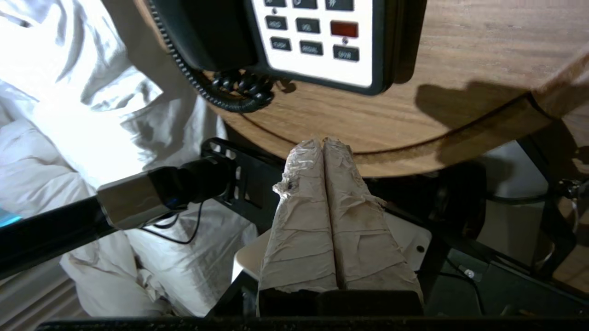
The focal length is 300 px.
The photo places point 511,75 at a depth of 0.135 meters.
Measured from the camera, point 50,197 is 1.061 meters away.
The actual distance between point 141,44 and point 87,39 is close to 0.100 meters.
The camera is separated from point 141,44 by 0.594 meters.
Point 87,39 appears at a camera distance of 0.514 meters.
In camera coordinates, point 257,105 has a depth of 0.248 meters.
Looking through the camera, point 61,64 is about 0.516 meters away.
